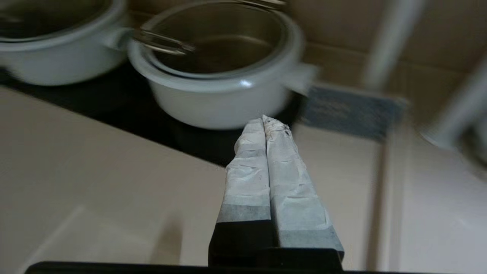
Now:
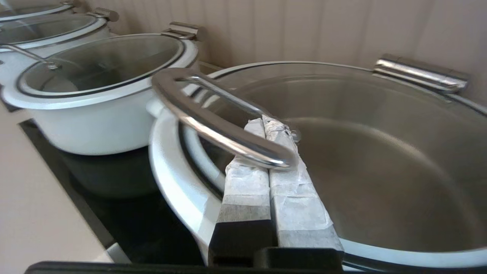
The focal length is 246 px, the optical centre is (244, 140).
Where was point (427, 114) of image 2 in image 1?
[266, 22]
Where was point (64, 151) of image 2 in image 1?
[37, 89]
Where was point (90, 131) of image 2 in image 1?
[61, 65]
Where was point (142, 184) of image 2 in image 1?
[111, 95]
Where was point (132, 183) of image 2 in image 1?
[104, 96]
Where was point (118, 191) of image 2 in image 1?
[96, 101]
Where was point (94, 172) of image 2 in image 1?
[71, 95]
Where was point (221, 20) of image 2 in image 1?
out of view
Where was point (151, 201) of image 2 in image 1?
[121, 101]
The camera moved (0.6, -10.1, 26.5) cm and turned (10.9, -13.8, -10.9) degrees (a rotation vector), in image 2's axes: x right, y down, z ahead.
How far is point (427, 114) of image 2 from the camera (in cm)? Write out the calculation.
Match in image 1: (266, 22)
Lens distortion: small
Without the rotation = (266, 22) rotated by (-10.9, 13.8, 10.9) degrees = (342, 82)
Disparity in x = 342 - 427 = -85 px
Pixels from centre = 342 - 244 = 98 px
Depth = (focal length * move right - pixels from centre * move ahead) / disparity = (246 * 0.6 - 98 * 26.5) / (-85) = (147.6 - 2597) / (-85) = -2449.4 / (-85) = 28.8 cm
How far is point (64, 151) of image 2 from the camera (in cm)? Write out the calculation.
Match in image 1: (37, 89)
Lens distortion: small
Without the rotation = (37, 89) rotated by (-10.9, 13.8, 10.9) degrees = (133, 114)
Disparity in x = 133 - 64 = 69 px
Pixels from centre = 133 - 244 = -111 px
Depth = (focal length * move right - pixels from centre * move ahead) / disparity = (246 * 0.6 - (-111) * 26.5) / 69 = (147.6 - (-2941.5)) / 69 = 3089.1 / 69 = 44.8 cm
